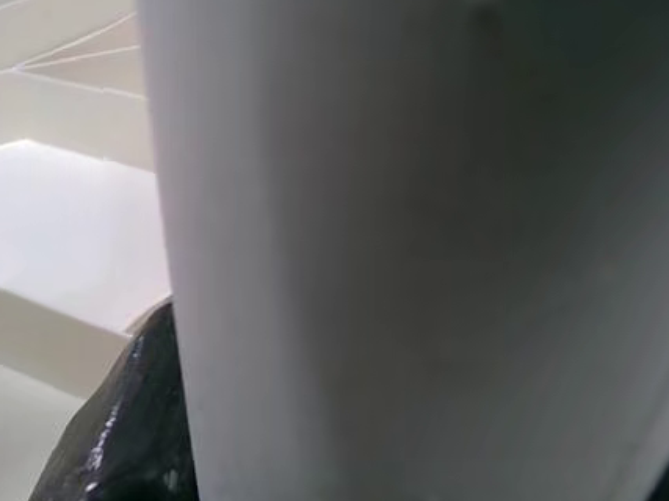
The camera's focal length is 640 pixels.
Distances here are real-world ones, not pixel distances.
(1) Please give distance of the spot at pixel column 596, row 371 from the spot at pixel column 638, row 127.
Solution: roughly 23 mm
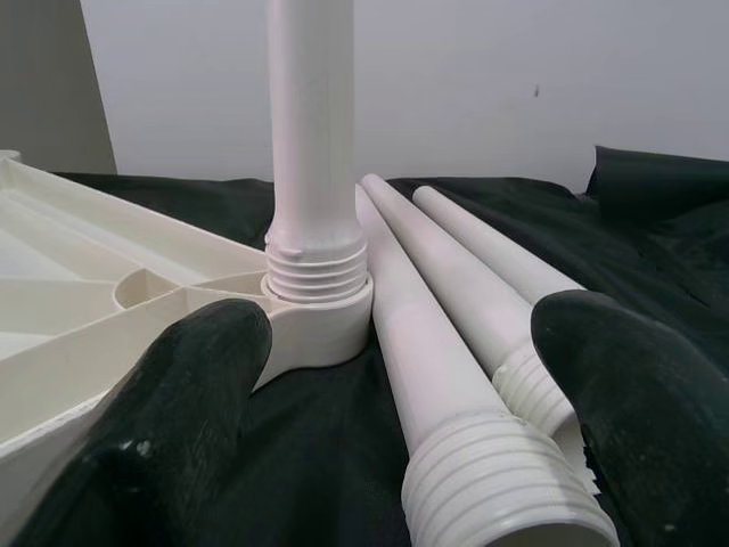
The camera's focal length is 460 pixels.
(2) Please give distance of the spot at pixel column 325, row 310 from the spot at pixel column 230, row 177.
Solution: roughly 370 mm
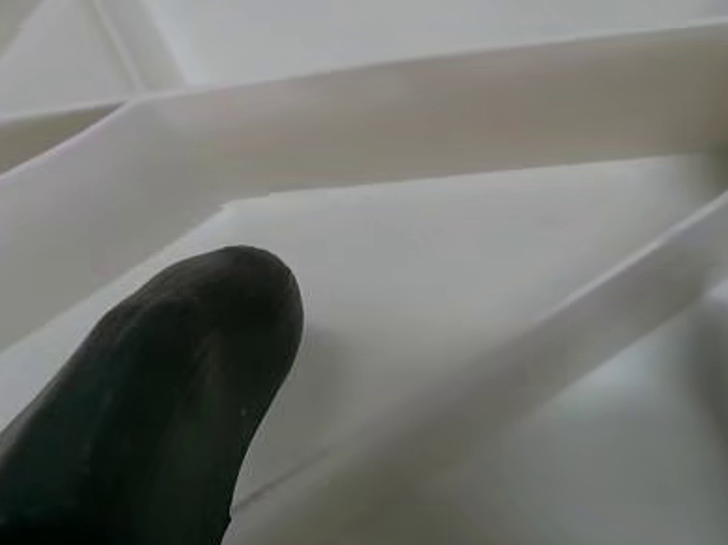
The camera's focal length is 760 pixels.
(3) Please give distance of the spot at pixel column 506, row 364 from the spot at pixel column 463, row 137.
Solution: roughly 39 mm
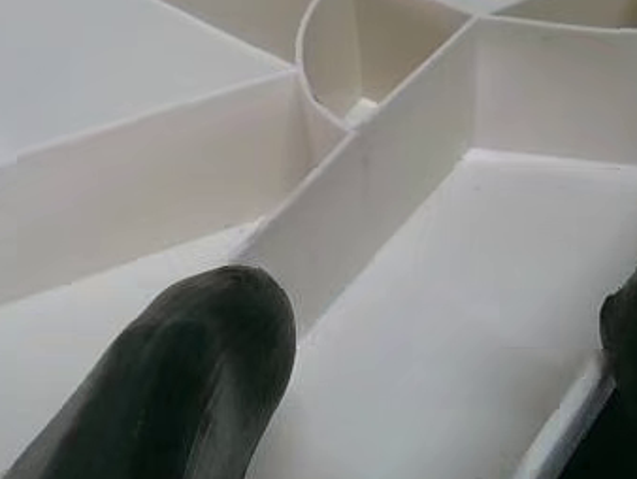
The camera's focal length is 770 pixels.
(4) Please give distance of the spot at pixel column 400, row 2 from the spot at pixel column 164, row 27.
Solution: roughly 74 mm
